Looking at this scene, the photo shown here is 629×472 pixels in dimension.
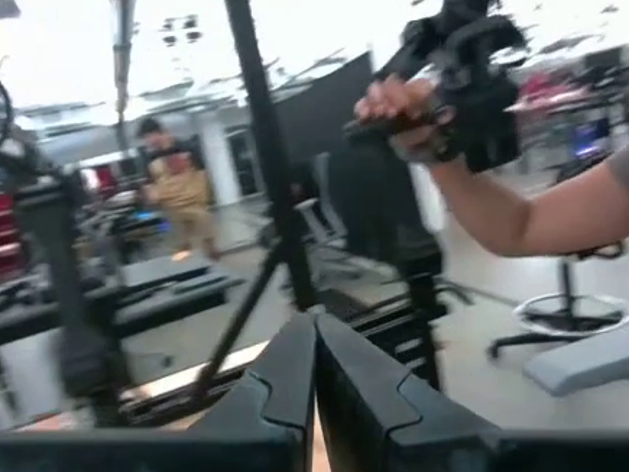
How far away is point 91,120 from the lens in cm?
411.5

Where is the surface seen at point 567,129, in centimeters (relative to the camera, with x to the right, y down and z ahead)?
(232.2, -97.9, 456.9)

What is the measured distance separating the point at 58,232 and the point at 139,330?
580 mm

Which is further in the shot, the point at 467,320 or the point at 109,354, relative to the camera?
the point at 467,320

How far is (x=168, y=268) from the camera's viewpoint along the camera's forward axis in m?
1.441

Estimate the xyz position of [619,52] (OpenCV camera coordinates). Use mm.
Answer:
(2635, -1587, 4351)

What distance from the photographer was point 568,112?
4566 mm

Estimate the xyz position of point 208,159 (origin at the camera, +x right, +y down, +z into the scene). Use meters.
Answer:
(-1.040, -0.738, 4.523)

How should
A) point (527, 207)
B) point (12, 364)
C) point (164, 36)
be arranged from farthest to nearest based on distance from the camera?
point (164, 36) > point (12, 364) > point (527, 207)

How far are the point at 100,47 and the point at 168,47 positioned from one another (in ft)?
2.060

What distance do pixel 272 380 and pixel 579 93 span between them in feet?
17.100

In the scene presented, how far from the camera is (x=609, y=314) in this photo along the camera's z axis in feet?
7.490

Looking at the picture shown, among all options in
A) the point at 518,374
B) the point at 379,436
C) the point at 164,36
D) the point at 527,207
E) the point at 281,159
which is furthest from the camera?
the point at 164,36

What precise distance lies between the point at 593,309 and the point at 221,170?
3.318 metres

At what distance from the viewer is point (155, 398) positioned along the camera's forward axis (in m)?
0.766

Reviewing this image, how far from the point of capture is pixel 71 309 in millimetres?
664

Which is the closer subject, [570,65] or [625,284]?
[625,284]

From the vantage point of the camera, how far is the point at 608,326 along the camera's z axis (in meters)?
2.230

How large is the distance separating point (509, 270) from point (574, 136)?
6.208 feet

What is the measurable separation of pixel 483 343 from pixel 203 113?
3227 millimetres

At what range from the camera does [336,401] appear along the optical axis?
0.081 m

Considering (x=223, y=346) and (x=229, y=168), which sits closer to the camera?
(x=223, y=346)

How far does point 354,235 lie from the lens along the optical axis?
386.1 centimetres
